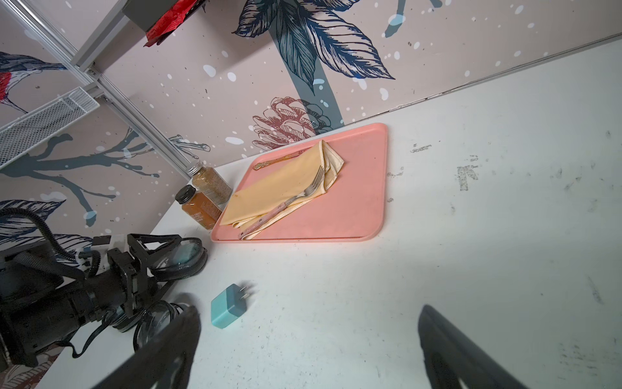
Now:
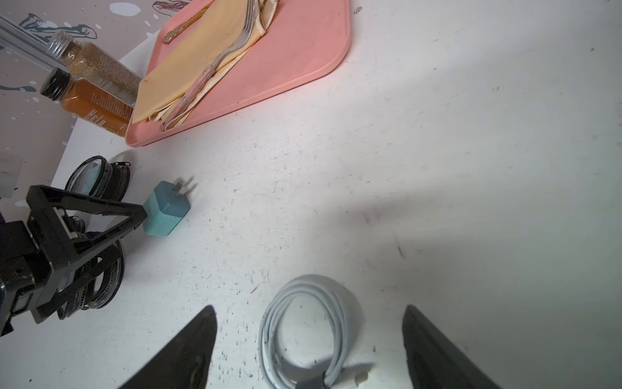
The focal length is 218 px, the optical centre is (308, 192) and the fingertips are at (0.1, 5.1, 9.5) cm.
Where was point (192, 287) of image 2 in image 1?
[234, 384]
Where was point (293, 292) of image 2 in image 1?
out of view
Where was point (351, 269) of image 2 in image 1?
out of view
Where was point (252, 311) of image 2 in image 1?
out of view
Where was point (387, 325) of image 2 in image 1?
out of view
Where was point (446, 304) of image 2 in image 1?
out of view
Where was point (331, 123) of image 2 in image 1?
[361, 280]
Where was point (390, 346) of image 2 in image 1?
out of view
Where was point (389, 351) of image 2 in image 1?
out of view
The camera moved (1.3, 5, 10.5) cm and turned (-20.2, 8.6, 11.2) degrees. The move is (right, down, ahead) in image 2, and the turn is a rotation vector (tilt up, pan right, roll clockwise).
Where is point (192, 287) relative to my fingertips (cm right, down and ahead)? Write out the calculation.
In image 1: (234, 384)
Lens distortion: small, but non-square pixels can throw off triangulation
Estimated depth ≈ 21.8 cm
Right of the camera ≈ -11.6 cm
Down from the camera ≈ 8.8 cm
Offset = (right, down, depth) - fingertips = (-11.6, 8.8, 21.8) - (0.1, 5.1, 9.5) = (-11.7, 3.7, 12.3) cm
Is that point where the fingertips would close? no
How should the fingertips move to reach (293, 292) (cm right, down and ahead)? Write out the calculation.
In image 1: out of view, so can't triangulate
Estimated depth ≈ 16.8 cm
Right of the camera ≈ -1.2 cm
Down from the camera ≈ 7.2 cm
Offset = (right, down, depth) - fingertips = (-1.2, 7.2, 16.8) - (0.1, 5.1, 9.5) = (-1.3, 2.1, 7.3) cm
Is that point where the fingertips would close? no
